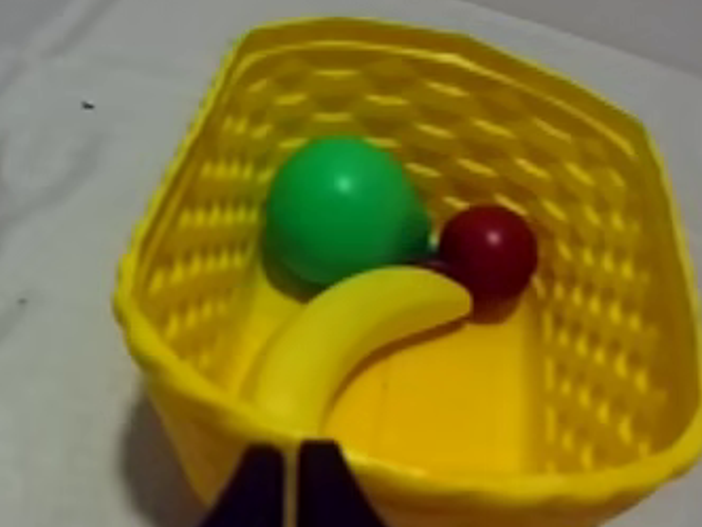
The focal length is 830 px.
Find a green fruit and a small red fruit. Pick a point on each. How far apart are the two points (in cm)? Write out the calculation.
Green fruit: at (345, 210), depth ≈ 34.2 cm
Small red fruit: at (489, 248), depth ≈ 36.1 cm
Gap across the image ≈ 6.6 cm
Depth gap = 36.1 - 34.2 = 1.9 cm
Straight-line distance = sqrt(gap across the image^2 + depth gap^2) = sqrt(6.6^2 + 1.9^2) = 6.9 cm
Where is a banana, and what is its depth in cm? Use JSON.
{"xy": [352, 337], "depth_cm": 32.2}
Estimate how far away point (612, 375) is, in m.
0.298
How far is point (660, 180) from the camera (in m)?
0.308
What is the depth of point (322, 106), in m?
0.367
